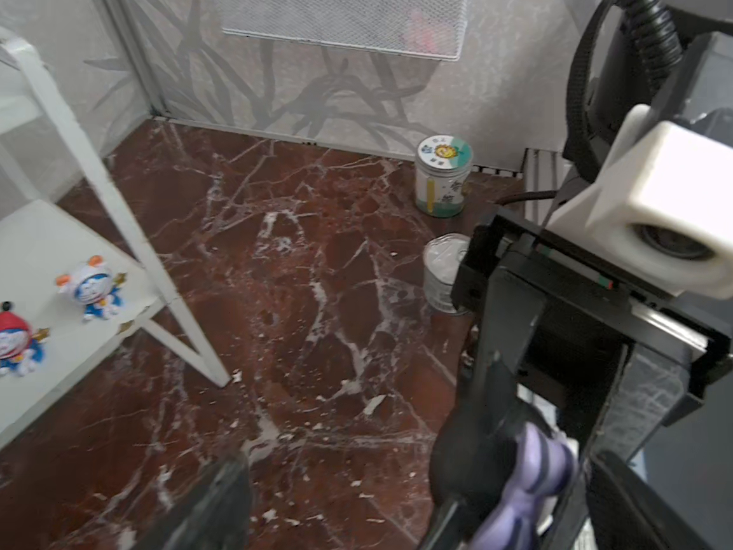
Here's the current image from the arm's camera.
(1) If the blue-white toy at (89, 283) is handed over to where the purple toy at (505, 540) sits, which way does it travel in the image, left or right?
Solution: Right.
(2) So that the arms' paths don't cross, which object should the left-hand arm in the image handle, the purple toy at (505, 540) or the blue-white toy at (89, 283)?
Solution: The blue-white toy.
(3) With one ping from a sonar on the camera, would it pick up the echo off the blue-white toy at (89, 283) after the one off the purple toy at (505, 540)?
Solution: Yes.
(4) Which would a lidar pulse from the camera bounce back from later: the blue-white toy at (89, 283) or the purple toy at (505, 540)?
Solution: The blue-white toy.
